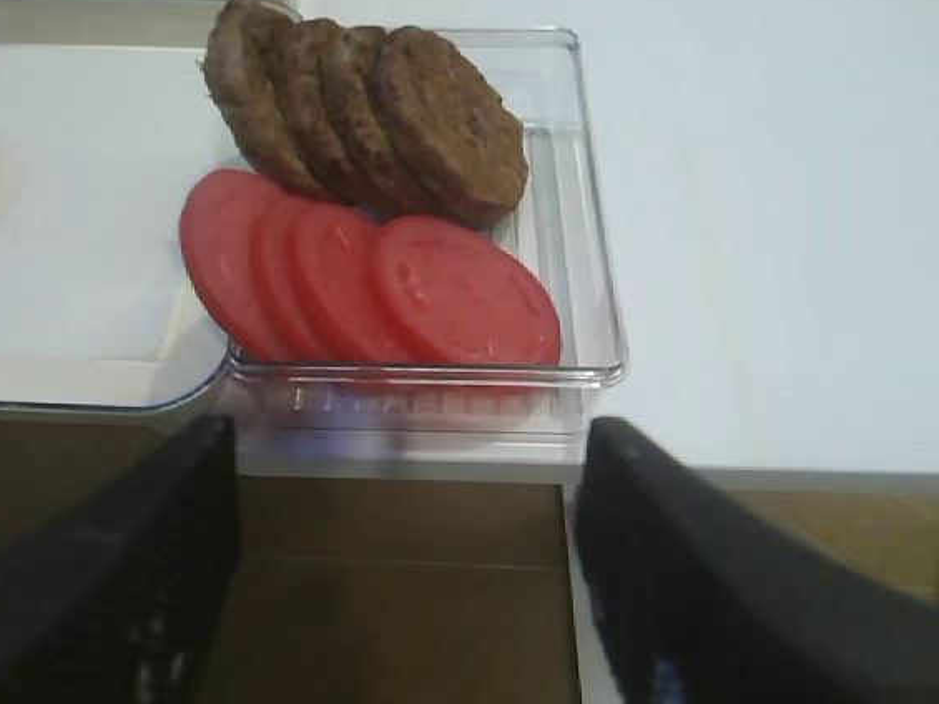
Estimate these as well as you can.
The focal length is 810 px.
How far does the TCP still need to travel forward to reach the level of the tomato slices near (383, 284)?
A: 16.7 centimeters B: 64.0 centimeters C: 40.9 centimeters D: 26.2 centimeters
A
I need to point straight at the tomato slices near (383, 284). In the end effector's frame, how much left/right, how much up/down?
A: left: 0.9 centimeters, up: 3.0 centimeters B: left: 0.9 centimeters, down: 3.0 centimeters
B
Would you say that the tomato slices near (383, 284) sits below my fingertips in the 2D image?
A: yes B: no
B
